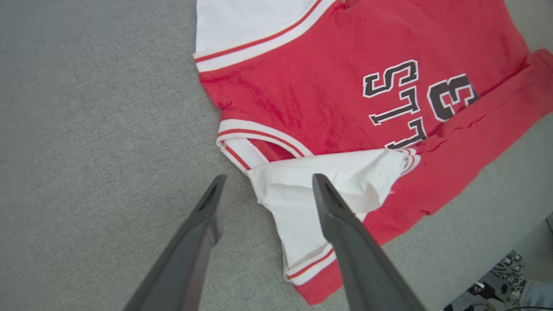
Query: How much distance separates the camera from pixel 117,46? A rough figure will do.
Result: Around 19 centimeters.
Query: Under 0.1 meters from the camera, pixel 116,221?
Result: No
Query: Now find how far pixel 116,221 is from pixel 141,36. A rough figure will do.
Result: I'd say 17 centimeters.
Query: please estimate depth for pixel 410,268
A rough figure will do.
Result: Depth: 22 centimeters.
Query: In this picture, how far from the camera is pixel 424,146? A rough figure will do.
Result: 21 centimeters from the camera.
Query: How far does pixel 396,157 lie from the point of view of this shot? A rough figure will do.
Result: About 17 centimeters.
